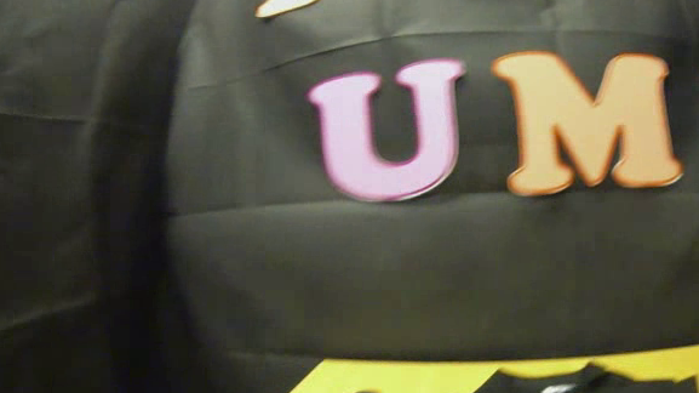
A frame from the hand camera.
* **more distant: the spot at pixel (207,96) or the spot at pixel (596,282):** spot at pixel (207,96)
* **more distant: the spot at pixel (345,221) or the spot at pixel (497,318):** spot at pixel (345,221)
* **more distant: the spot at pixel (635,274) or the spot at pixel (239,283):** spot at pixel (239,283)
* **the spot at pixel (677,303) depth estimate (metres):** 0.491
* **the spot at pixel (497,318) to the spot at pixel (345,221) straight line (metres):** 0.343
